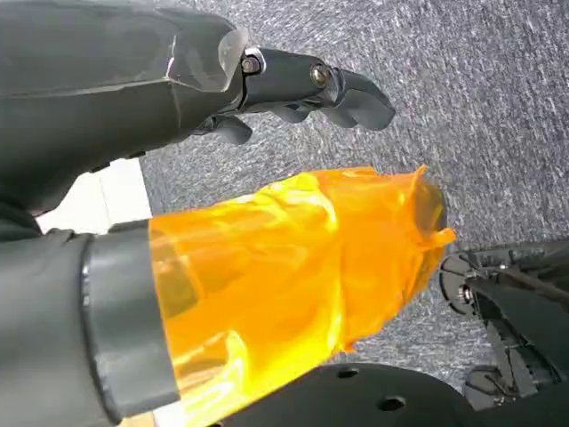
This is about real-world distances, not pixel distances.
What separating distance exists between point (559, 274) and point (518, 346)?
267 mm

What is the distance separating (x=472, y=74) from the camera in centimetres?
52.6

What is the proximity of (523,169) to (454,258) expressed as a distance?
0.158m

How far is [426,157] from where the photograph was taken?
1.911ft

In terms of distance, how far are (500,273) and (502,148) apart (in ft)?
0.566

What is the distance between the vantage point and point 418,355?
24.78 inches

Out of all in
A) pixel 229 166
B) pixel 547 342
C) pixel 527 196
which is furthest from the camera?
pixel 229 166

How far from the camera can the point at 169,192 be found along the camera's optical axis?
1031 mm

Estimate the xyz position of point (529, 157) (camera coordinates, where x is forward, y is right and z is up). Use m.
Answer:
(0.493, 0.328, 0.075)

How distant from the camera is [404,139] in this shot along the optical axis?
60.4 cm

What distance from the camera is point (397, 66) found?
597 millimetres

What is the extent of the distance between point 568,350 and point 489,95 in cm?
39.6

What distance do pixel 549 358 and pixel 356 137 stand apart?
487 millimetres

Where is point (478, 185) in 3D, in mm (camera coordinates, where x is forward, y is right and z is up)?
(538, 282, 41)

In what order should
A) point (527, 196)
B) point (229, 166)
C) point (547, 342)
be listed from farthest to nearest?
1. point (229, 166)
2. point (527, 196)
3. point (547, 342)

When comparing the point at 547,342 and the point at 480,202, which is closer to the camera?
the point at 547,342

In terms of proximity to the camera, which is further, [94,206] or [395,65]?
[94,206]

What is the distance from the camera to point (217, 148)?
2.931 feet

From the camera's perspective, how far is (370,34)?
24.46 inches

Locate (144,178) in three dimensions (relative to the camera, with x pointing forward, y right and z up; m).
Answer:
(1.103, -0.398, 0.100)

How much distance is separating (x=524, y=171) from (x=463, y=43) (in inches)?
7.90

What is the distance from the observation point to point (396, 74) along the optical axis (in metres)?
0.598
